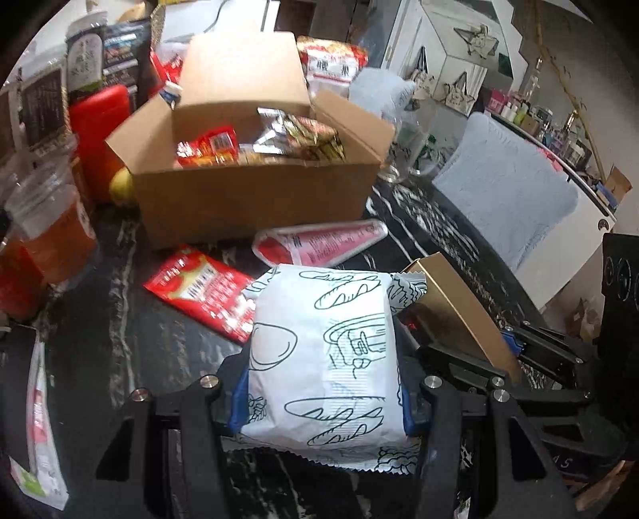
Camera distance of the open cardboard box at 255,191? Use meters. 0.197 meters
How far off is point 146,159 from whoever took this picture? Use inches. 7.0 inches
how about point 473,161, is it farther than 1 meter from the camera no
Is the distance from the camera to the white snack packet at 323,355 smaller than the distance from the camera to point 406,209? yes
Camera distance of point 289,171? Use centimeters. 19.1 centimeters
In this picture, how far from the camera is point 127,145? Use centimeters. 14.3 centimeters
